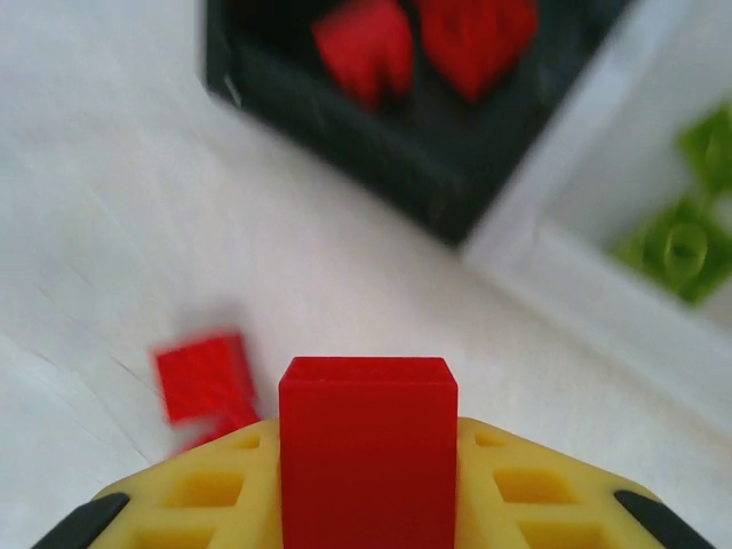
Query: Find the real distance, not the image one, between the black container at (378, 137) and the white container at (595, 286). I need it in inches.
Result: Best guess: 3.3 inches.
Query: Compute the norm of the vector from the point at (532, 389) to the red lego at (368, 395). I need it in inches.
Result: It comes to 5.0 inches.
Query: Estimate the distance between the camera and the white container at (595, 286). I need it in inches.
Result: 5.5 inches, roughly.
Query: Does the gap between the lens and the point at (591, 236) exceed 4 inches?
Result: Yes.
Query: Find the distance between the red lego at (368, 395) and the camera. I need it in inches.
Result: The depth is 2.9 inches.
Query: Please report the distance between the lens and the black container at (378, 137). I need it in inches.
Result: Somewhere near 5.9 inches.
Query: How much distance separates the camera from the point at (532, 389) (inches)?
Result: Maybe 7.0 inches.
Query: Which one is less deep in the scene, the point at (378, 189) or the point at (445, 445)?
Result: The point at (445, 445) is closer to the camera.
